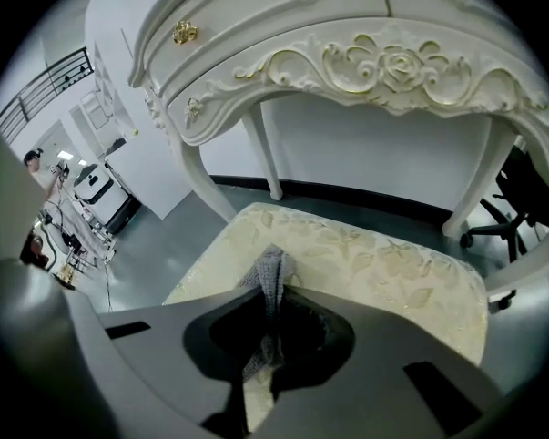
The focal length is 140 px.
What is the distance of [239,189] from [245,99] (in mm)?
933

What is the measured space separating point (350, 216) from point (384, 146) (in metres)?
0.347

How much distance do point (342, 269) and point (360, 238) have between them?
0.120ft

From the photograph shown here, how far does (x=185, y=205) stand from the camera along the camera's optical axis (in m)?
1.163

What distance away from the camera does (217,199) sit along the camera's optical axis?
17.32 inches

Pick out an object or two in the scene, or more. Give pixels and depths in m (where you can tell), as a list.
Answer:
- white carved dressing table (351, 64)
- cloth (271, 276): 0.100 m
- seat (388, 268): 0.091 m

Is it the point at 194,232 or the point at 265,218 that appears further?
the point at 194,232

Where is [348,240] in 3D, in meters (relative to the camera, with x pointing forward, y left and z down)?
(0.119, -0.069, 0.020)

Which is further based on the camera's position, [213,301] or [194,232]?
[194,232]

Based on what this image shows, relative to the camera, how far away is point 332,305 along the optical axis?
0.235ft

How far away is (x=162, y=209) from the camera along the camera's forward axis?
1094mm

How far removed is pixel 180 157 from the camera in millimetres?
300

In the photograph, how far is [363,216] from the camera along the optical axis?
59.3 centimetres

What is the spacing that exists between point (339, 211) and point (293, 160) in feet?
1.139

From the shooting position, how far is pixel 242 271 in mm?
128

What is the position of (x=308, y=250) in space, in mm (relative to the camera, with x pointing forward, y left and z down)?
(124, -31, 29)

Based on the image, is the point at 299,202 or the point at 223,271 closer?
the point at 223,271

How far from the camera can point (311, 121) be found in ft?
1.530
